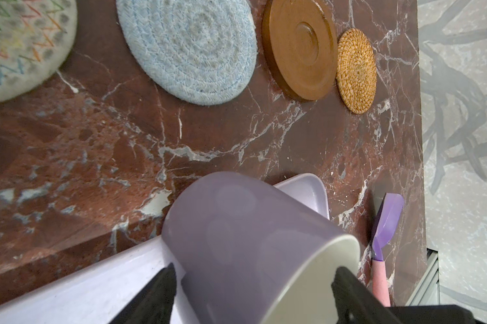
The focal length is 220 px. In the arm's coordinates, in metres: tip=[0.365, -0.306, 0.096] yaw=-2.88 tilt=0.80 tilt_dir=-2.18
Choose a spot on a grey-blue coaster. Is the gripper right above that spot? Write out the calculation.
Grey-blue coaster: pixel (182, 5)
Spot straight below the gripper: (181, 231)
Error right in the picture ≈ -0.003 m
Error up in the picture ≈ 0.151 m
Picture right, in the arm's axes = (cos(yaw), sin(yaw)) = (cos(-2.88), sin(-2.88)) = (-0.966, -0.259)
Picture up, in the arm's axes = (-sin(yaw), cos(yaw)) = (0.259, -0.966)
Move = error right × picture right + error up × picture up = -0.003 × (-0.966, -0.259) + 0.151 × (0.259, -0.966) = (0.042, -0.145) m
Target = tip + move = (0.365, -0.306) + (0.042, -0.145) = (0.407, -0.451) m
Length of the move = √(0.042² + (-0.145)²) = 0.151 m
Lined up (within 0.02 m)? 0.151 ≥ 0.02, so no
